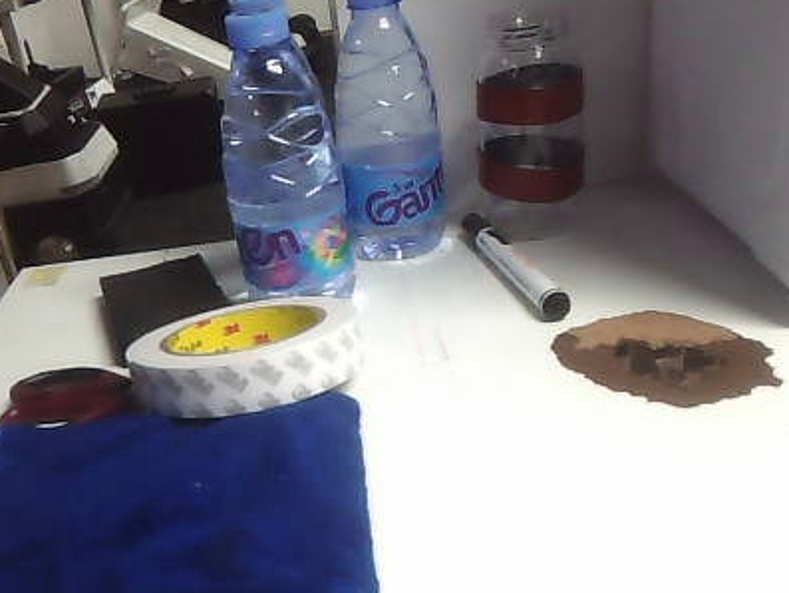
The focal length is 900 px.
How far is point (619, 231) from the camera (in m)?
0.569
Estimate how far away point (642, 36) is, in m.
0.605
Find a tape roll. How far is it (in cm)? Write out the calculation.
Position in the image: (257, 357)
Edge pixels: (136, 384), (357, 333)
Size in the image = sqrt((357 - 136)^2 + (384 - 333)^2) = 227 px
Actual size: about 10.7 cm
Depth = focal length * actual size / size in the image = 900 * 10.7 / 227 = 42.4 cm
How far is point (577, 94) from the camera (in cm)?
56.2
